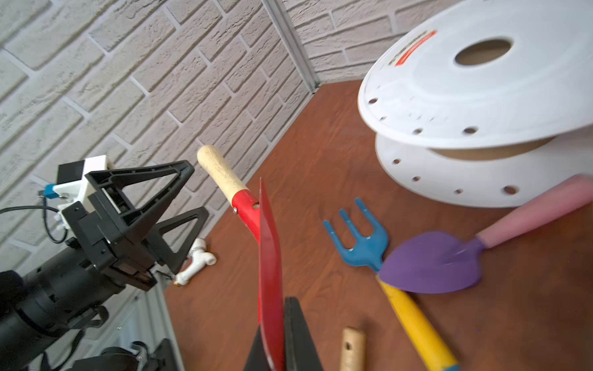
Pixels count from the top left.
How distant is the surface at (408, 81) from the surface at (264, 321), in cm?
36.0
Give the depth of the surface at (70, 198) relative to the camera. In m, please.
0.207
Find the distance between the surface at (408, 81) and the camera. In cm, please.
33.1
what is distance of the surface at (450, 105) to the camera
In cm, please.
26.9
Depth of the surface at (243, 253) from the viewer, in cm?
45.1
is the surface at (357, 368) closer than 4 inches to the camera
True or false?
false
